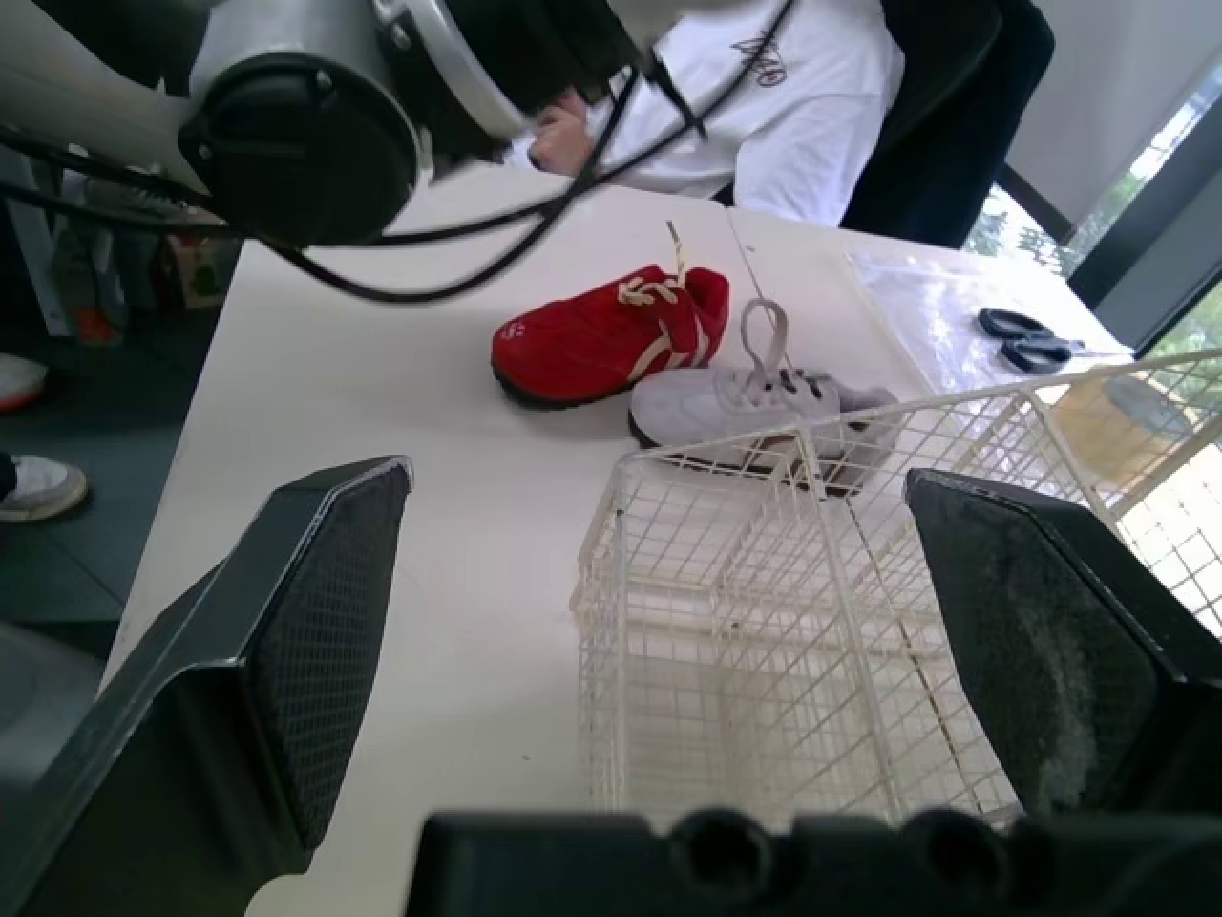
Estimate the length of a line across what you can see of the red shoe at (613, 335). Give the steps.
Actual size ~ 6.2 cm
Opposite edges: (598, 287), (630, 387)
Size in the image = sqrt((630 - 598)**2 + (387 - 287)**2) = 105 px
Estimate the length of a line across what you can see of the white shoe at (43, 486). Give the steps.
Actual size ~ 8.0 cm
Opposite edges: (43, 459), (43, 518)
Size in the image = 518 - 459 = 59 px
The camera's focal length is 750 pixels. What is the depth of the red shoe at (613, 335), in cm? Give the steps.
Depth = focal length * actual size / size in the image = 750 * 6.2 / 105 = 44.3 cm
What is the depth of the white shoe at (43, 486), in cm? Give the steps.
Depth = focal length * actual size / size in the image = 750 * 8.0 / 59 = 101.7 cm
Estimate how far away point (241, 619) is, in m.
0.061
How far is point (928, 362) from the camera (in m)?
0.560
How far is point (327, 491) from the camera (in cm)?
7.8
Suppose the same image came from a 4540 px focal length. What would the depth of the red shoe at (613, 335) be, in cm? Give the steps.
Depth = focal length * actual size / size in the image = 4540 * 6.2 / 105 = 268.1 cm
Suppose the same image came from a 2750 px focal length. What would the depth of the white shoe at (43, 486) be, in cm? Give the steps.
Depth = focal length * actual size / size in the image = 2750 * 8.0 / 59 = 372.9 cm
